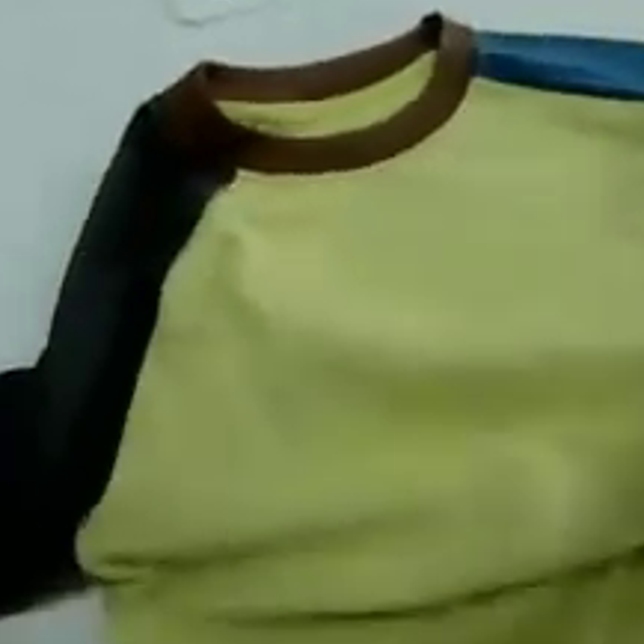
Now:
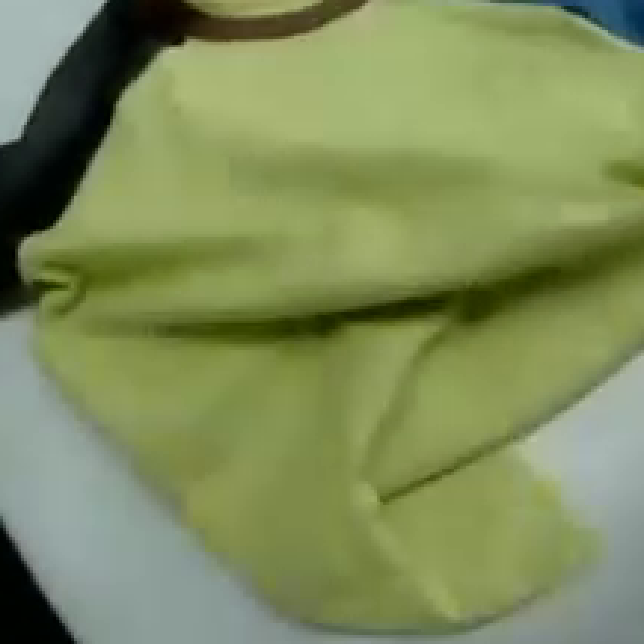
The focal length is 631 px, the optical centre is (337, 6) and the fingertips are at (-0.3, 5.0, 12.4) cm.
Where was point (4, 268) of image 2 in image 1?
[60, 556]
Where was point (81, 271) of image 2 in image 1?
[154, 562]
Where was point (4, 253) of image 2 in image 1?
[59, 541]
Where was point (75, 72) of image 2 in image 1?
[103, 237]
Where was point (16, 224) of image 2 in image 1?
[70, 507]
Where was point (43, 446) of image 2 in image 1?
out of view
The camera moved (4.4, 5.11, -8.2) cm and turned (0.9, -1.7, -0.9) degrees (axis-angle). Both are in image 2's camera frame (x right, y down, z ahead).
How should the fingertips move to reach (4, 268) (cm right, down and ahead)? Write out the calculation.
In image 1: (60, 556)
Lens distortion: too large to triangulate
Estimated depth: about 18.5 cm
Right of the camera: about -11.7 cm
Down from the camera: about 9.2 cm
Offset = (right, down, depth) - fingertips = (-11.7, 9.2, 18.5) - (-0.3, 5.0, 12.4) = (-11.4, 4.2, 6.1) cm
Between the fingers? no
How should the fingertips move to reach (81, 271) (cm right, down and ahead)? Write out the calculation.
In image 1: (154, 562)
Lens distortion: too large to triangulate
Estimated depth: about 19.1 cm
Right of the camera: about -8.8 cm
Down from the camera: about 9.2 cm
Offset = (right, down, depth) - fingertips = (-8.8, 9.2, 19.1) - (-0.3, 5.0, 12.4) = (-8.5, 4.2, 6.7) cm
Between the fingers? no
